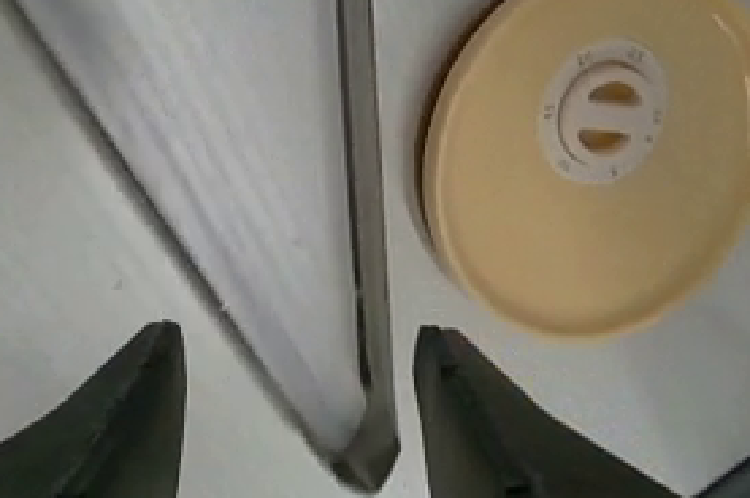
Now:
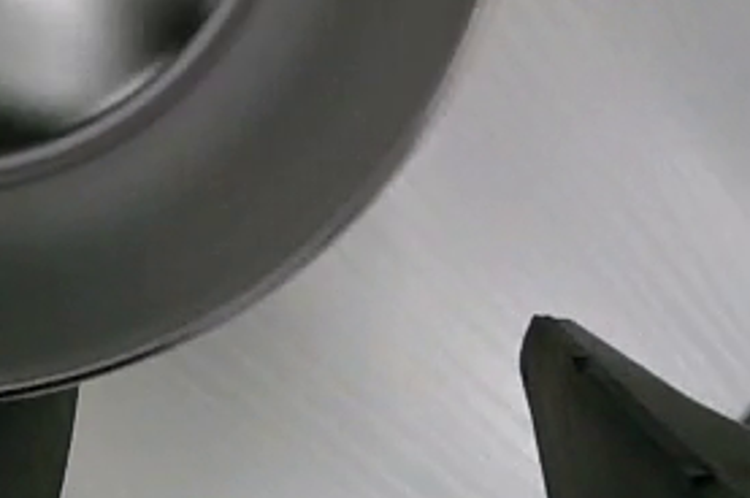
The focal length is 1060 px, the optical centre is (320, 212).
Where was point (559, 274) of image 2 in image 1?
out of view
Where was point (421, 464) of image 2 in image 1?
out of view
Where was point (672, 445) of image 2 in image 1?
on the gripper
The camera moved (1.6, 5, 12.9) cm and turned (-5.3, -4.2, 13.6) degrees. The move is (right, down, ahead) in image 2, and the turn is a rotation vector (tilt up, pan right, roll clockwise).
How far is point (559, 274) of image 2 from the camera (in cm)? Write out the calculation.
In image 1: out of view, so can't triangulate
Depth ≈ 20.6 cm
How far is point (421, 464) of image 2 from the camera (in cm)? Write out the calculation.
In image 1: out of view, so can't triangulate
Depth ≈ 20.8 cm
